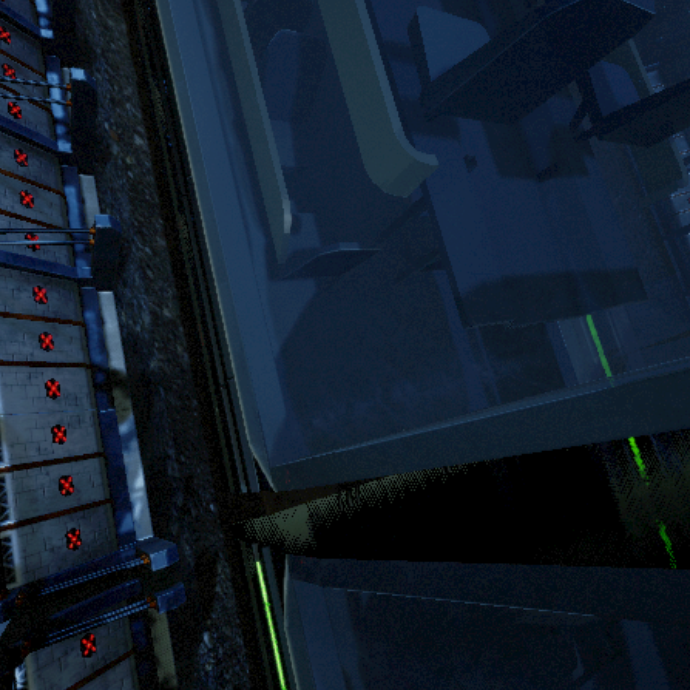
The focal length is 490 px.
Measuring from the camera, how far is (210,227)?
3.32 metres

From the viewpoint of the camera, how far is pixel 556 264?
2.85m

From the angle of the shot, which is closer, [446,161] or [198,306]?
[446,161]

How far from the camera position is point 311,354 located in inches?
153

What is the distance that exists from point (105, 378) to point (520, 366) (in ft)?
11.9

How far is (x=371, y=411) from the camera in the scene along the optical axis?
3.99 m

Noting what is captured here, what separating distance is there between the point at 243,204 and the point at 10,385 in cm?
211

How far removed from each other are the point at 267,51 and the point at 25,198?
229 cm

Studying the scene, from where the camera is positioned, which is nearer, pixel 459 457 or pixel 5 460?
pixel 459 457

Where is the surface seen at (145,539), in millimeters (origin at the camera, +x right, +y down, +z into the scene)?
(-1621, 1590, 4131)

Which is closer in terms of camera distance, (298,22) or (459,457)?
(459,457)

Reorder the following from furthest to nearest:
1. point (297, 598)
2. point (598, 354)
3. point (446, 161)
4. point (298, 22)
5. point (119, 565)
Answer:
point (598, 354), point (298, 22), point (119, 565), point (297, 598), point (446, 161)

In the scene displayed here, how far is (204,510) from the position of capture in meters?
5.22

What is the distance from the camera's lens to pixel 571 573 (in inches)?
54.4

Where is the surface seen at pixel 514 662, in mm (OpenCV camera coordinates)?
(1373, 2552, 3949)

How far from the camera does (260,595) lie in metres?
3.26

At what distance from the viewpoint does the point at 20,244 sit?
354 centimetres

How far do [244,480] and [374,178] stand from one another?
2223 millimetres

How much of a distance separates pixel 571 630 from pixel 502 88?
3329mm

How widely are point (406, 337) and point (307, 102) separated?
2.07 meters

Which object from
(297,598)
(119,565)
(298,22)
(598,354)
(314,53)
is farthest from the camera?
(598,354)

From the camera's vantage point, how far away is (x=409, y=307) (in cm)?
447

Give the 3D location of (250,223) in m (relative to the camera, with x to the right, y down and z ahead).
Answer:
(-0.74, -0.98, 3.97)
